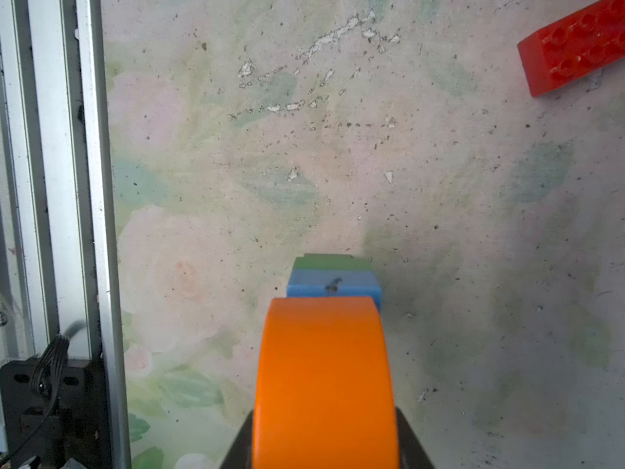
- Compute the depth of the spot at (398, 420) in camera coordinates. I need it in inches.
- 3.3 in
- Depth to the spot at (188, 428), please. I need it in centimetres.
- 25.0 cm
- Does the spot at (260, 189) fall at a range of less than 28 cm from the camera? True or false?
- True
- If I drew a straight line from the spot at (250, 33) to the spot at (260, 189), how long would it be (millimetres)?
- 90 mm
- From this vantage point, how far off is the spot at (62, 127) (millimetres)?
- 216 mm
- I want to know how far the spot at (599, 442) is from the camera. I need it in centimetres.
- 25.0 cm
